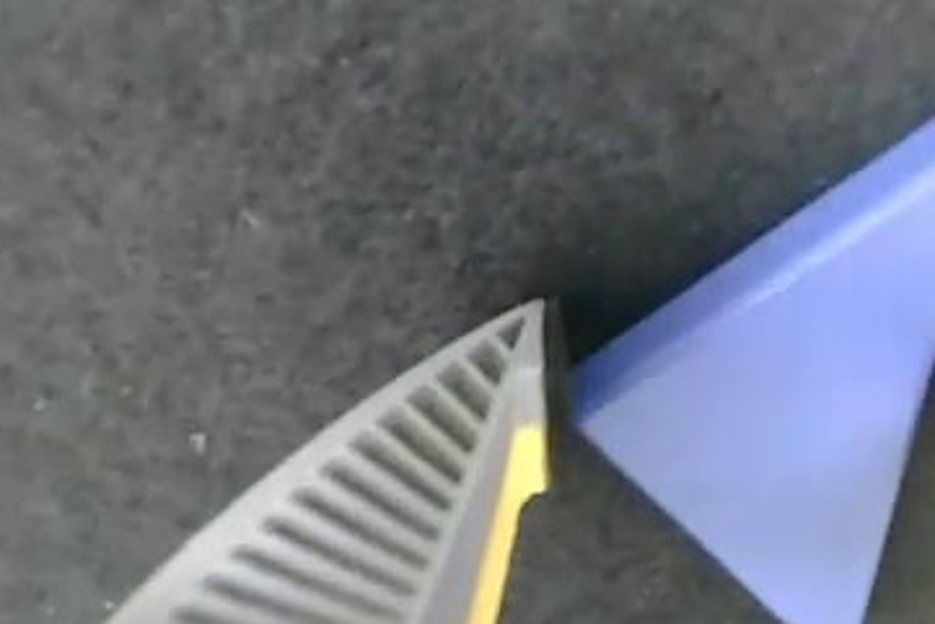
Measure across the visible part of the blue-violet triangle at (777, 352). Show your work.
Physical size ≈ 2.8 cm
Opposite edges: (646, 316), (923, 393)
Apparent size = √((923 − 646)² + (393 − 316)²) = 288 px
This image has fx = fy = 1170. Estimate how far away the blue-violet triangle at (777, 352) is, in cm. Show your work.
Depth = focal length × physical size ÷ apparent size = 1170 × 2.8 ÷ 288 = 11.4 cm
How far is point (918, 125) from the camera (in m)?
0.110
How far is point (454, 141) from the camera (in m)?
0.111
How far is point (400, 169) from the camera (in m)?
0.112
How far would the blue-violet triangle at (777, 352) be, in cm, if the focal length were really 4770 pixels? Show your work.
Depth = focal length × physical size ÷ apparent size = 4770 × 2.8 ÷ 288 = 46.4 cm
